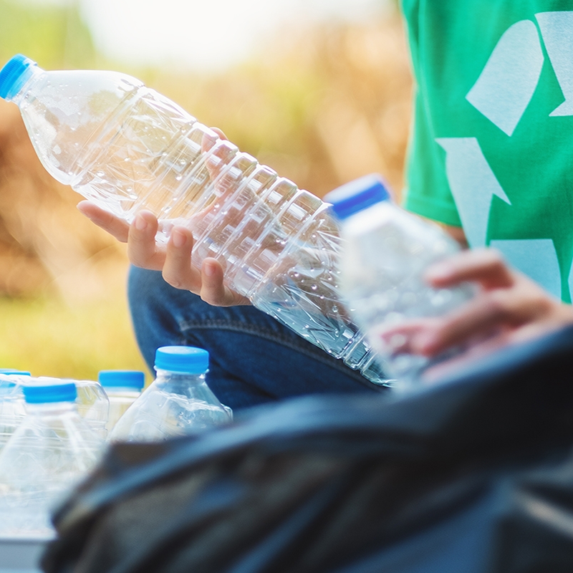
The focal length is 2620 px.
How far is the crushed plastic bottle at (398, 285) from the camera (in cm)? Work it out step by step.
Opposite edges: (327, 194), (428, 363)
Actual size ≈ 10.6 cm
Size in pixels = sqrt((428 - 327)^2 + (363 - 194)^2) = 197 px
Distance = focal length * actual size / size in pixels = 2620 * 10.6 / 197 = 141.0 cm
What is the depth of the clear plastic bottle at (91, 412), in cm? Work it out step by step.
Opposite edges: (97, 381), (102, 440)
Actual size ≈ 3.7 cm
Size in pixels = sqrt((102 - 97)^2 + (440 - 381)^2) = 59 px
Distance = focal length * actual size / size in pixels = 2620 * 3.7 / 59 = 164.3 cm
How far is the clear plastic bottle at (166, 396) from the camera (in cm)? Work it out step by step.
Opposite edges: (118, 420), (232, 419)
Actual size ≈ 7.0 cm
Size in pixels = sqrt((232 - 118)^2 + (420 - 419)^2) = 114 px
Distance = focal length * actual size / size in pixels = 2620 * 7.0 / 114 = 160.9 cm
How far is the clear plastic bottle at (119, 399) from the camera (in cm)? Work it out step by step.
Opposite edges: (111, 369), (111, 430)
Actual size ≈ 3.9 cm
Size in pixels = 430 - 369 = 61 px
Distance = focal length * actual size / size in pixels = 2620 * 3.9 / 61 = 167.5 cm
